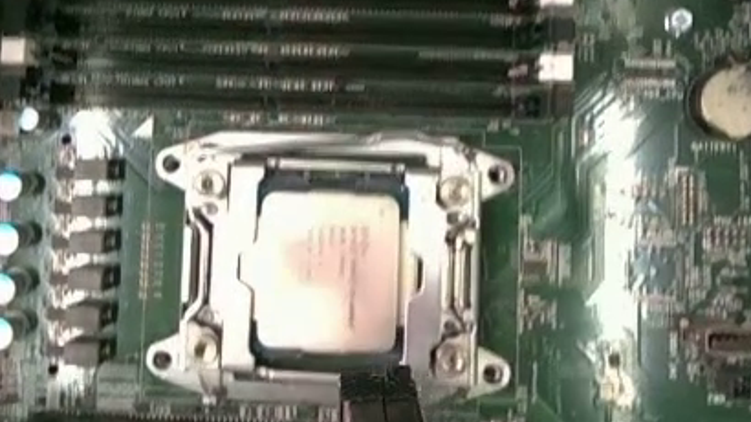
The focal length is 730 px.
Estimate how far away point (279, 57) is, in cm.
21.2
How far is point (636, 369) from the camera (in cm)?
20.4
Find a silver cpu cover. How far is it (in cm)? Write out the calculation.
Position in the image: (330, 257)
Opposite edges: (183, 265), (478, 270)
Apparent size = √((478 − 183)² + (270 − 265)²) = 295 px
True size ≈ 8.2 cm
Distance = focal length × true size / apparent size = 730 × 8.2 / 295 = 20.3 cm
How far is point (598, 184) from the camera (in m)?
0.208
